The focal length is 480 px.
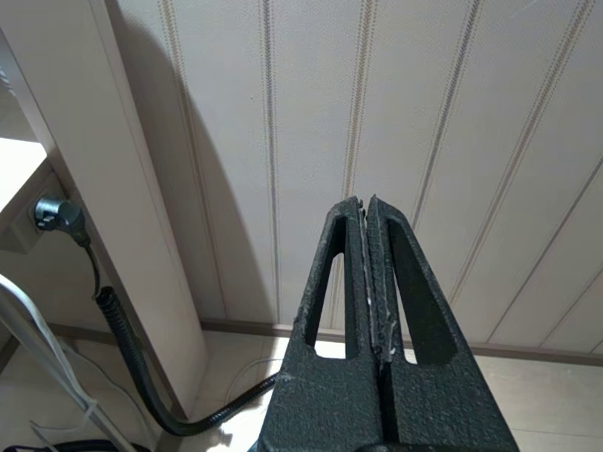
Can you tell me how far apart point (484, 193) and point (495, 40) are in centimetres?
30.9

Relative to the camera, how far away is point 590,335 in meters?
1.201

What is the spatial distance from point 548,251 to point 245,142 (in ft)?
2.230

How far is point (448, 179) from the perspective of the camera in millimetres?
877

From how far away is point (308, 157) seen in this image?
866mm

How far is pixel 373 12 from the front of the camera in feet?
2.180

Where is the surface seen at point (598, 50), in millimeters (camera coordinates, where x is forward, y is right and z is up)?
(671, 431, 254)

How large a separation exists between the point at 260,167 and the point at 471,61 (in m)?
0.406

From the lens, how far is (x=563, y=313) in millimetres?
1156

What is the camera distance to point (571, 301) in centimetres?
112.6

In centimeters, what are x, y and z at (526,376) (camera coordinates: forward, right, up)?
(136.8, 66.4, -44.5)

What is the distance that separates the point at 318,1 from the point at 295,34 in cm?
5.8

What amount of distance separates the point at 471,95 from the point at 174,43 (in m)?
0.463

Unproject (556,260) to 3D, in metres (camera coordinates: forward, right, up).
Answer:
(1.021, 0.561, -0.077)

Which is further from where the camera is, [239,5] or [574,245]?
[574,245]

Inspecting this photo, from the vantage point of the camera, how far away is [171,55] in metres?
0.738

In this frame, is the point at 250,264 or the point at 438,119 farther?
the point at 250,264

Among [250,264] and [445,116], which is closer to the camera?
[445,116]

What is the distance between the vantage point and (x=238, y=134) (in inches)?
33.15

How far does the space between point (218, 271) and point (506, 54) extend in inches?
29.83

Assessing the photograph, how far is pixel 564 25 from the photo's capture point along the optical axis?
2.130 feet
